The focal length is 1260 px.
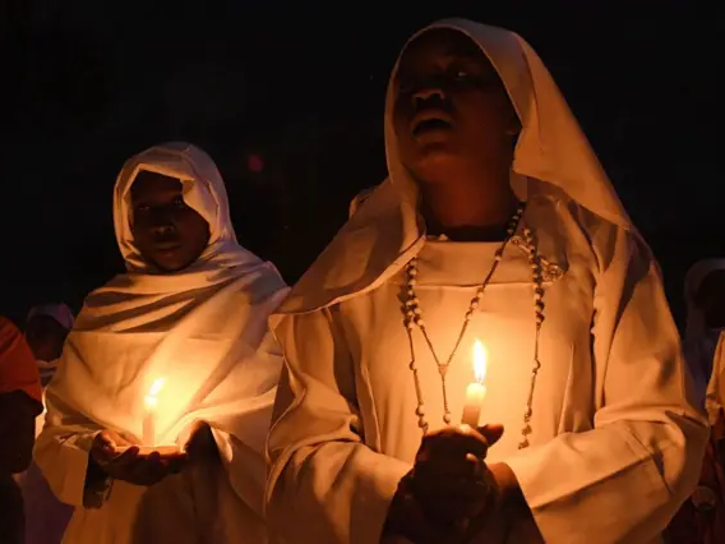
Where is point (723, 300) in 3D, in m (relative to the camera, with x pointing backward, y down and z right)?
(-6.40, 0.15, 1.83)

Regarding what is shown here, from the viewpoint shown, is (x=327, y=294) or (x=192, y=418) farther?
(x=192, y=418)

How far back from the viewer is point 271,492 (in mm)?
2993

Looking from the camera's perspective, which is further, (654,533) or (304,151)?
(304,151)

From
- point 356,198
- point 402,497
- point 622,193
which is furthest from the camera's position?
point 622,193

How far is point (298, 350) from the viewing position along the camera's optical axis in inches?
124

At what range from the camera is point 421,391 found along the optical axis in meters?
3.01

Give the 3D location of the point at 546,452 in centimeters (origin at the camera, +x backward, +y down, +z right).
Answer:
(-275, 39, 40)

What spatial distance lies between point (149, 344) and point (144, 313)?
6.0 inches

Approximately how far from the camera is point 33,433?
15.5 ft

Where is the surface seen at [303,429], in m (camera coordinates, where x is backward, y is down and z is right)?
(-3.00, 0.38, -0.14)

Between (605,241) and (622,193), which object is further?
(622,193)

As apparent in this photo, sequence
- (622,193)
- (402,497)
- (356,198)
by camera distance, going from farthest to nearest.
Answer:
(622,193) → (356,198) → (402,497)

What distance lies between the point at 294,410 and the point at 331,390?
11 centimetres

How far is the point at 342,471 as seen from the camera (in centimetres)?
285

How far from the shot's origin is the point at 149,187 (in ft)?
15.3

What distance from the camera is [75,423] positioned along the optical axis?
447 cm

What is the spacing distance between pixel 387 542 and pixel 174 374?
5.91 ft

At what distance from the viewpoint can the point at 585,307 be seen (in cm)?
304

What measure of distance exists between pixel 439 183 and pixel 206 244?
5.95 ft

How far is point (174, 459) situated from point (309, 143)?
7506mm

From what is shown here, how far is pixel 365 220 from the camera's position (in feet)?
10.9

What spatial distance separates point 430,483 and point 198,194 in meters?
2.36
